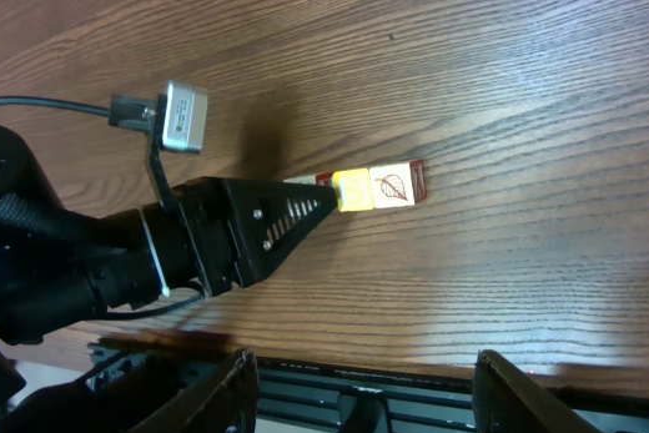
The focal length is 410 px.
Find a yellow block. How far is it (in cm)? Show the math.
Location: (351, 180)
Opposite edges: (351, 169), (356, 210)
Size in pixels = sqrt((356 - 351)^2 + (210 - 169)^2) = 41 px
True size ≈ 3.0 cm
Depth = focal length * true size / size in pixels = 410 * 3.0 / 41 = 30.0 cm
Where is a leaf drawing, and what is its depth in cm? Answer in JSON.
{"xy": [393, 187], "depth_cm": 28.2}
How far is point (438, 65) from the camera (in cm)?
28.0
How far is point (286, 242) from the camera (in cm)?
26.3
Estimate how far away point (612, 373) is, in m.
0.28
